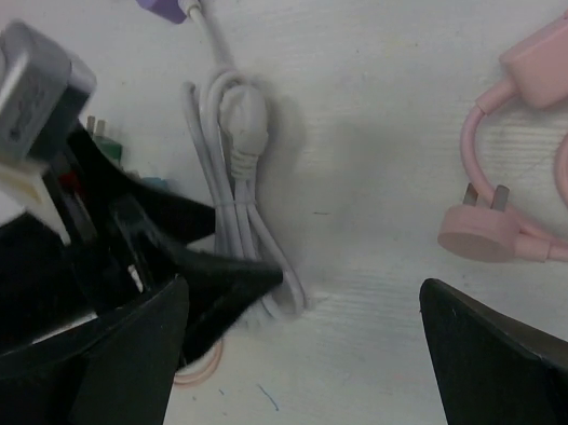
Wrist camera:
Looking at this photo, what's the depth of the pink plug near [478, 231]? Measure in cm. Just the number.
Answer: 19.1
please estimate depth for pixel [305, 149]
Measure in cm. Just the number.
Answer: 28.1
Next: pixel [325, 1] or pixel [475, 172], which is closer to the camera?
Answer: pixel [475, 172]
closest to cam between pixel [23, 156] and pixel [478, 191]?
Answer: pixel [23, 156]
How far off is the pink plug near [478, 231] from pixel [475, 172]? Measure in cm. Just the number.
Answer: 3.3
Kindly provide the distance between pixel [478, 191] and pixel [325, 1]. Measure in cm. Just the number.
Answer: 15.2
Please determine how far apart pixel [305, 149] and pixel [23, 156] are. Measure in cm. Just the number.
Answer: 16.5
